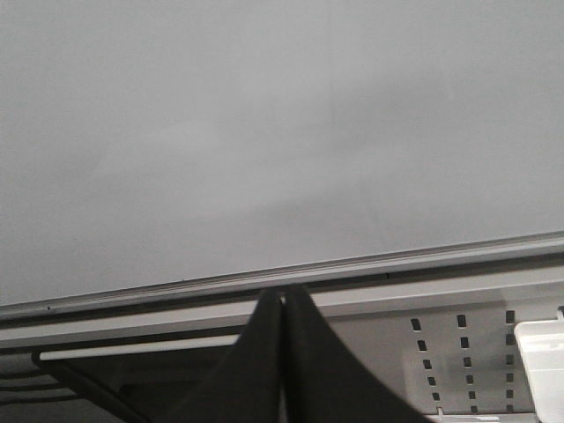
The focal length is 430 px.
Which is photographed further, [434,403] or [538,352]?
[434,403]

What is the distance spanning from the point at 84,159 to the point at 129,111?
0.186 feet

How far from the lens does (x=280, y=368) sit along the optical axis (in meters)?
0.083

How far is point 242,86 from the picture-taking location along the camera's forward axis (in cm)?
24.4

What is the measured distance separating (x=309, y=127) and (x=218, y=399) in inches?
8.19

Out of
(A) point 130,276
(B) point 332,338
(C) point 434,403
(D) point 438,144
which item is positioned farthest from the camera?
(C) point 434,403

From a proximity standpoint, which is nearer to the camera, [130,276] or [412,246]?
[412,246]

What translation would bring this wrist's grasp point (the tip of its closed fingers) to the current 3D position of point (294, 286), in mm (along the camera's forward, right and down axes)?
(252, 7, 41)

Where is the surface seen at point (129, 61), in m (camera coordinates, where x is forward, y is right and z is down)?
(0.238, -0.085, -0.077)

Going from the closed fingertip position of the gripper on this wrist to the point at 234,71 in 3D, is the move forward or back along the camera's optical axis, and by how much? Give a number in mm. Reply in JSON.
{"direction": "forward", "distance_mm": 121}

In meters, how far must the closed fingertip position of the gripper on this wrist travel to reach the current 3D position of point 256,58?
0.159

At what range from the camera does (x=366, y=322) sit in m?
0.414

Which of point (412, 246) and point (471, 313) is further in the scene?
point (471, 313)

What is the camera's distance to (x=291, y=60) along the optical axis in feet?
0.758

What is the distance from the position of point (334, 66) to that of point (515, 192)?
0.488 feet

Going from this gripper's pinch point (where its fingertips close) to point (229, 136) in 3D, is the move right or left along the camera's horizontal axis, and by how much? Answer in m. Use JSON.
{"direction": "left", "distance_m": 0.036}

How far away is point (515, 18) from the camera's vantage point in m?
0.208

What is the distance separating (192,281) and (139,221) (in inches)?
3.18

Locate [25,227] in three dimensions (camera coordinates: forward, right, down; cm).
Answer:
(34.4, -20.6, 2.0)

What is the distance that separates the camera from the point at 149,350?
0.487 m

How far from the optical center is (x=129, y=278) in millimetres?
383

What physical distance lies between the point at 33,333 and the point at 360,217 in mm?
394

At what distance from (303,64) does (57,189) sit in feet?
0.654

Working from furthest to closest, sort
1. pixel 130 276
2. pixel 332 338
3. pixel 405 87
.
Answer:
pixel 130 276, pixel 405 87, pixel 332 338

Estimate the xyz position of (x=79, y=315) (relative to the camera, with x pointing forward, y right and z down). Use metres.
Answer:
(0.459, -0.217, 0.119)

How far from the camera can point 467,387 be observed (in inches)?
19.37

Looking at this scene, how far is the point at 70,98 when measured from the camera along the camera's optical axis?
25.7 centimetres
